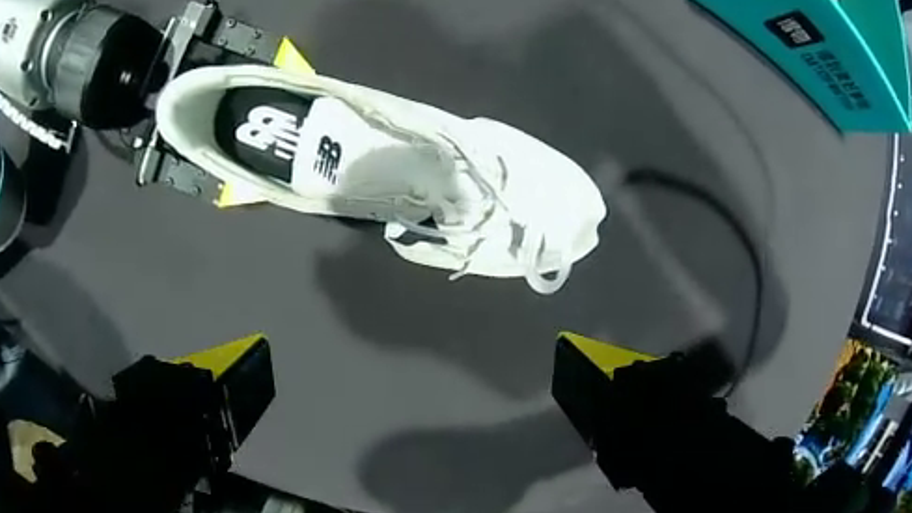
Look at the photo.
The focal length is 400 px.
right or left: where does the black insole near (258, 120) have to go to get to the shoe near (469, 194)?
right
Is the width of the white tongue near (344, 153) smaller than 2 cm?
no
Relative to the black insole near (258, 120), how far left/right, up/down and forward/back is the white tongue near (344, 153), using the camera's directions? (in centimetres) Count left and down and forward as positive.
[-7.0, +3.1, -5.3]
